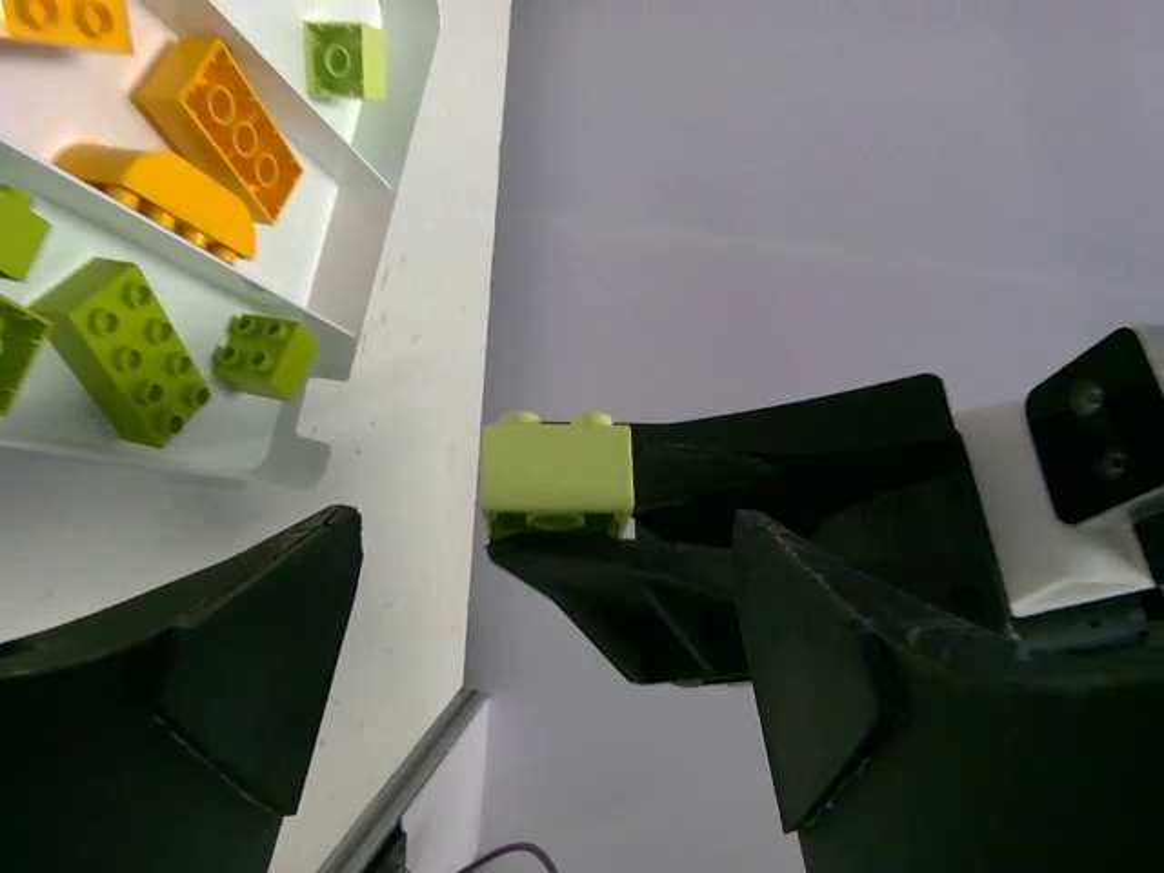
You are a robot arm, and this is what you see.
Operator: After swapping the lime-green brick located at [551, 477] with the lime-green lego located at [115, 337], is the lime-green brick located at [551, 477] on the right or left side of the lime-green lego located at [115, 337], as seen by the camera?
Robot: left
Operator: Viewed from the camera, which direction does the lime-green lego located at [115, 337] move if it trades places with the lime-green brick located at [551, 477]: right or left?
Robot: right
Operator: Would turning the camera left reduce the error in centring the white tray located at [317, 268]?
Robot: yes
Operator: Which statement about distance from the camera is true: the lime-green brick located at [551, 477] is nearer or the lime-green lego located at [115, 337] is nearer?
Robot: the lime-green brick is nearer
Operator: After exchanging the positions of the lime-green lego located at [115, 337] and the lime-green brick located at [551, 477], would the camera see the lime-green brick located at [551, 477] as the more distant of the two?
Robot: yes
